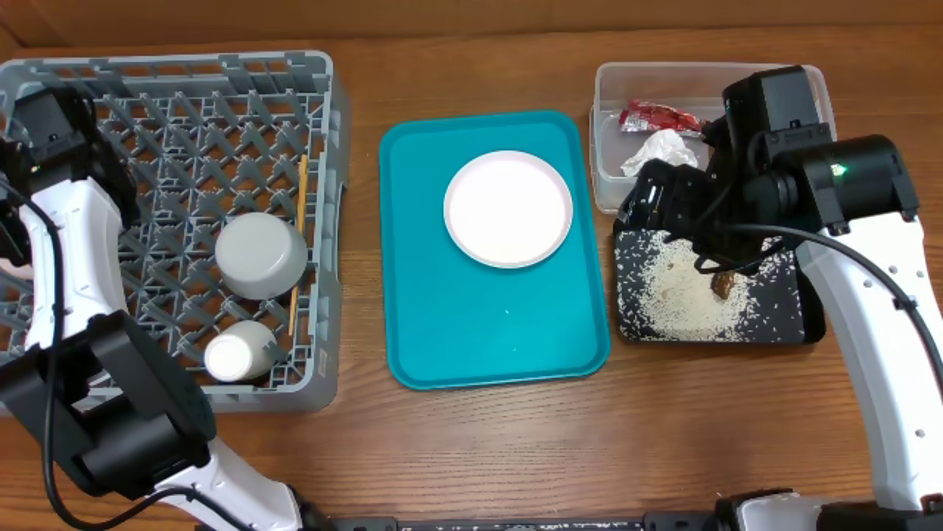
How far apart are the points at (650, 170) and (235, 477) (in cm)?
46.5
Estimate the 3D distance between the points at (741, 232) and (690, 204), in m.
0.063
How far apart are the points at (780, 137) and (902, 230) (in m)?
0.112
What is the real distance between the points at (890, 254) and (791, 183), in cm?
7.4
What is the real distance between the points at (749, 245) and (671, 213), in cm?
8.6
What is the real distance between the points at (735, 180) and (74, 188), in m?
0.556
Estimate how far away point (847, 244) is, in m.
0.428
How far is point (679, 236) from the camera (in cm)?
60.8
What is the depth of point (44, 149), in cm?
63.2
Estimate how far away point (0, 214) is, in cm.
67.0
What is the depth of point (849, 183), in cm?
44.0
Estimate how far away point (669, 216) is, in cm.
60.7
